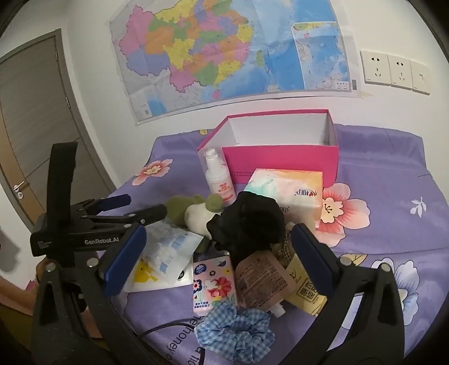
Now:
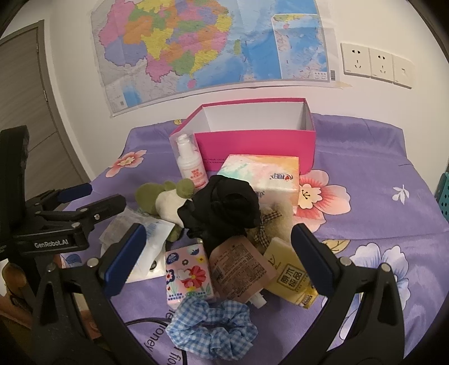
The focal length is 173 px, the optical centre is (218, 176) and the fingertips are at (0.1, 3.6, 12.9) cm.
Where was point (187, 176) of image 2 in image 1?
[215, 190]
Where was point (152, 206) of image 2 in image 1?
[181, 218]
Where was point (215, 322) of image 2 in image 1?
[238, 327]
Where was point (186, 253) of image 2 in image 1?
[214, 265]
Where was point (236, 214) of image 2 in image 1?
[262, 230]
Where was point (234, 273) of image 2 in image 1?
[257, 285]
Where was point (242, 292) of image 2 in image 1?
[263, 302]
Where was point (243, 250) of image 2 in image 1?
[267, 264]
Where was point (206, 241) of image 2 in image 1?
[233, 254]
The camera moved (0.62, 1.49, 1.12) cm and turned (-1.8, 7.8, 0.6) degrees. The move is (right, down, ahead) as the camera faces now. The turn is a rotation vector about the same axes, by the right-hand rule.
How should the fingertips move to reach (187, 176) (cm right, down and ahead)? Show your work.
Same point in image 1: (215, 190)
Lens distortion: small
Corrected for the turn = (215, 190) rotated by (1.8, -7.8, -0.6) degrees = (191, 185)
Parallax in y = 185 - 176 = 9 px, too small to triangulate
Depth ≈ 30.3 cm
Right of the camera ≈ -5.6 cm
Down from the camera ≈ 0.0 cm
Offset = (right, down, depth) - fingertips = (-5.6, 0.0, 30.3) - (0.1, 3.6, 12.9) = (-5.7, -3.6, 17.4) cm
Between the fingers? no
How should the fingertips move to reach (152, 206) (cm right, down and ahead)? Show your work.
Same point in image 1: (181, 218)
Lens distortion: small
Corrected for the turn = (181, 218) rotated by (1.8, -7.8, -0.6) degrees = (156, 214)
Parallax in y = 214 - 206 = 8 px, too small to triangulate
Depth ≈ 26.2 cm
Right of the camera ≈ -10.6 cm
Down from the camera ≈ 4.8 cm
Offset = (right, down, depth) - fingertips = (-10.6, 4.8, 26.2) - (0.1, 3.6, 12.9) = (-10.7, 1.2, 13.3) cm
Between the fingers? no
